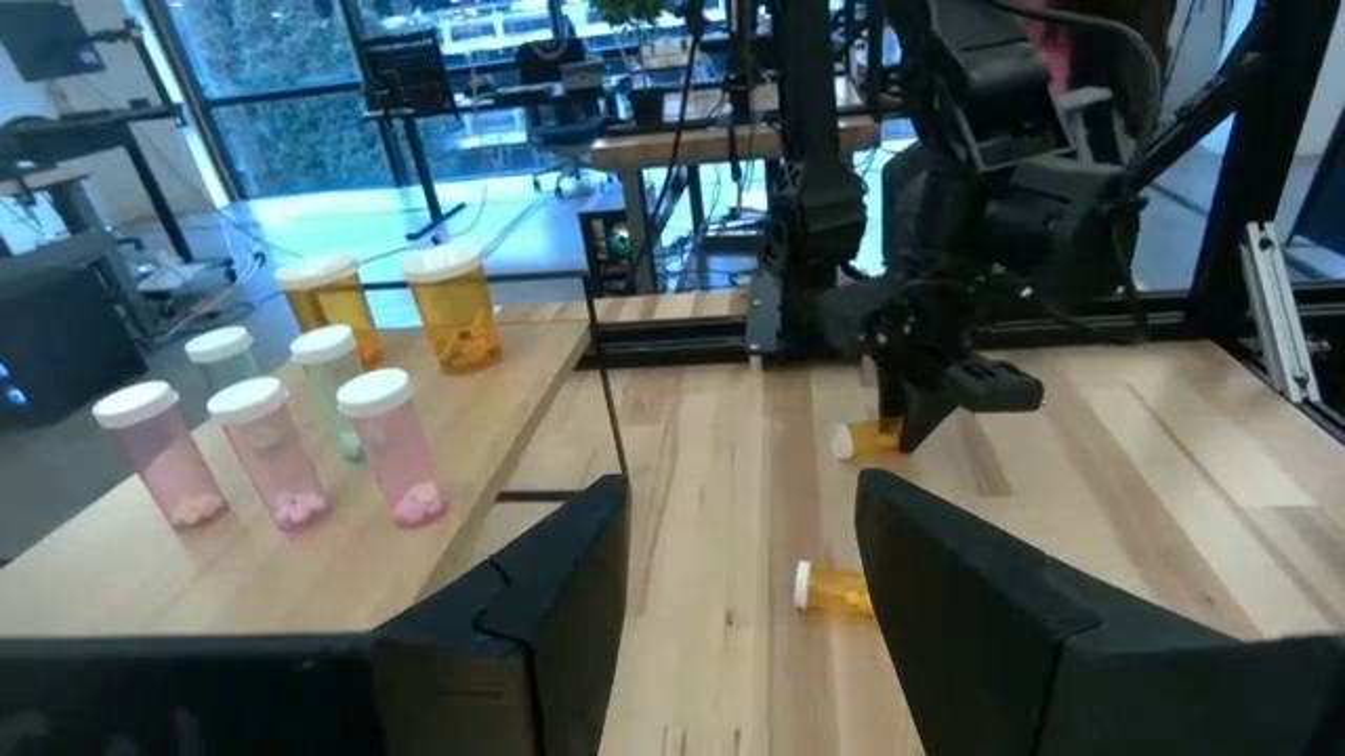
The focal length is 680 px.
The pink translucent pill bottle near (249, 410) length? Approx. 6.4 centimetres.
closer one? the pink translucent pill bottle near (249, 410) / the small orange bottle near (829, 589) The pink translucent pill bottle.
